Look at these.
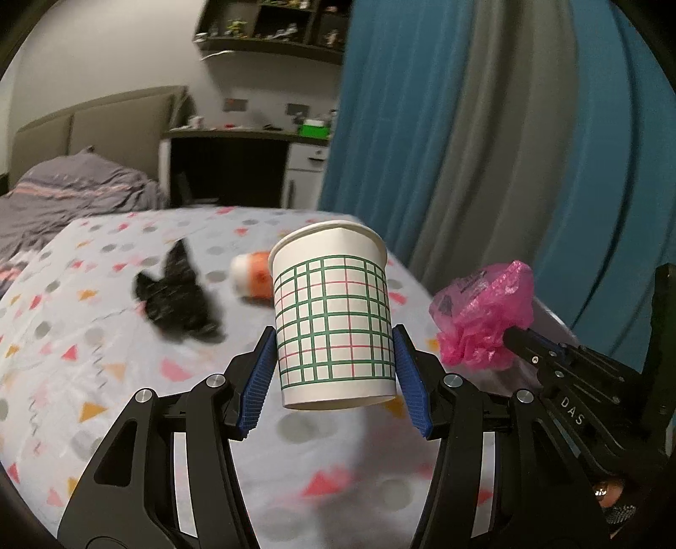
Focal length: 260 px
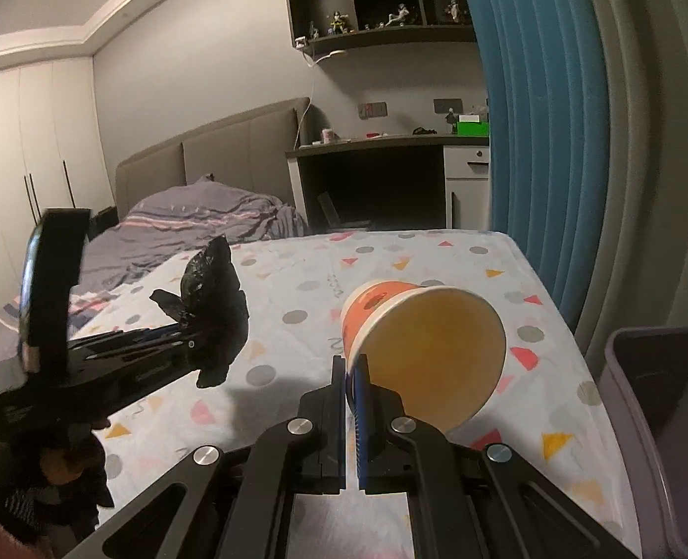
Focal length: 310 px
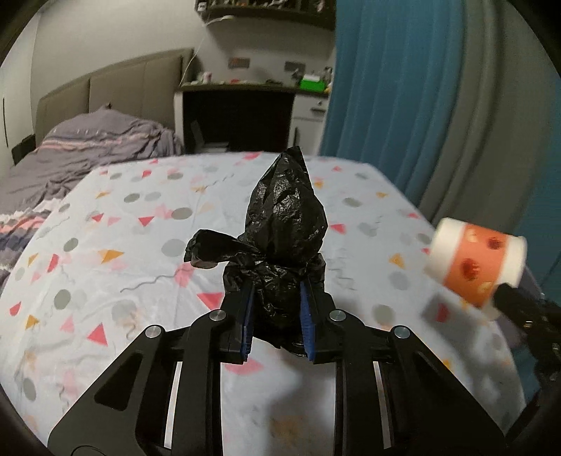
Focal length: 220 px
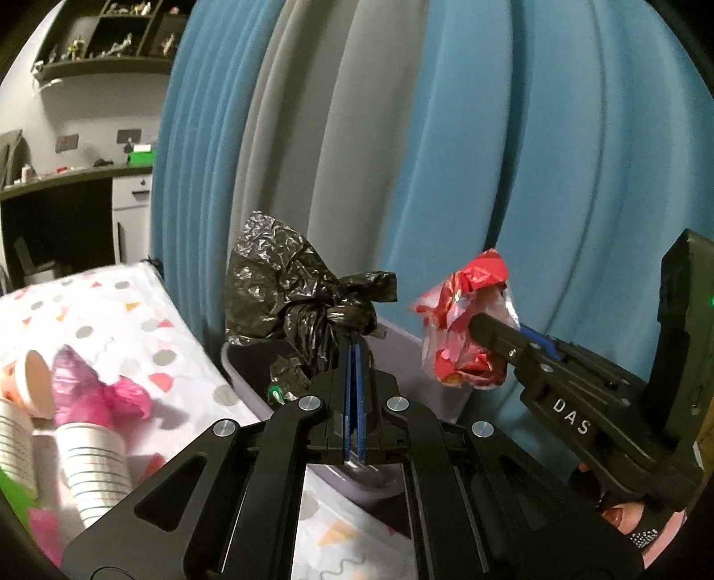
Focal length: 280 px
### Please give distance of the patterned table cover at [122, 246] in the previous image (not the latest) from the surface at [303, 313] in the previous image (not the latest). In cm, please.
26.3 cm

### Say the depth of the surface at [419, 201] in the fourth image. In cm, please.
32.4 cm

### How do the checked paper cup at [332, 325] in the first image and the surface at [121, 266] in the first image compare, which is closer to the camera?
the checked paper cup at [332, 325] in the first image

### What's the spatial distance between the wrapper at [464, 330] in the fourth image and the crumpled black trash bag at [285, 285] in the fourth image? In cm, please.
11.4 cm

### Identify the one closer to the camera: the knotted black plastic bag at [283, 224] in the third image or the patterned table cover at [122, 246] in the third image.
the knotted black plastic bag

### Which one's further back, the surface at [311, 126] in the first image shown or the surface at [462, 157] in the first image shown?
the surface at [311, 126] in the first image shown

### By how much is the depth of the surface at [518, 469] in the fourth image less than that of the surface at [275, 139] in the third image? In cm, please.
132.1 cm

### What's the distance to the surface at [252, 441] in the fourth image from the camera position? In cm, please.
6.8 cm

